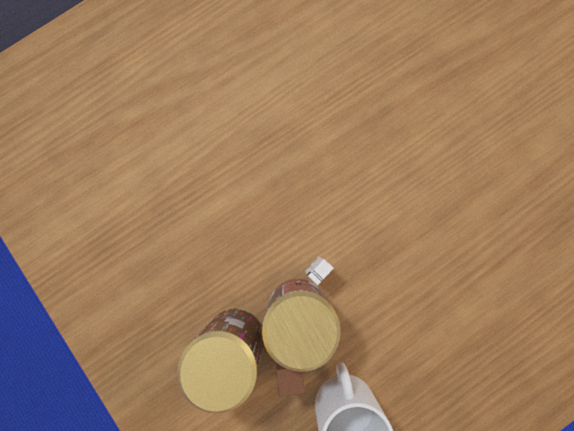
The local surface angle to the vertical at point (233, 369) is 90°.
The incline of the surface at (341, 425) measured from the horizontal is 0°.
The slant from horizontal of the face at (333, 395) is 90°.
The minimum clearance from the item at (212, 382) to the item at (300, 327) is 13 millimetres.
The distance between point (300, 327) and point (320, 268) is 75 millimetres.
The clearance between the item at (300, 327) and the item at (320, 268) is 4 millimetres.
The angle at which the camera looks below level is 85°.
